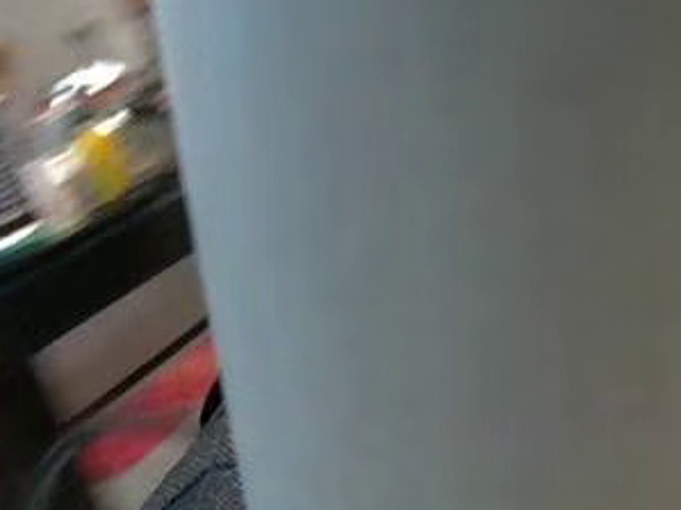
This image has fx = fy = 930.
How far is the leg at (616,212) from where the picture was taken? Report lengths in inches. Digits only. 1.7
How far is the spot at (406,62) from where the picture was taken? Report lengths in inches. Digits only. 1.8
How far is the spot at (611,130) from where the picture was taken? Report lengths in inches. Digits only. 1.7
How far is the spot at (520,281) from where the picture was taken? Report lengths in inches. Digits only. 1.8
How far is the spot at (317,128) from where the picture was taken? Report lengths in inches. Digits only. 1.9
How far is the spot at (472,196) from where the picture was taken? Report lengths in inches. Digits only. 1.8
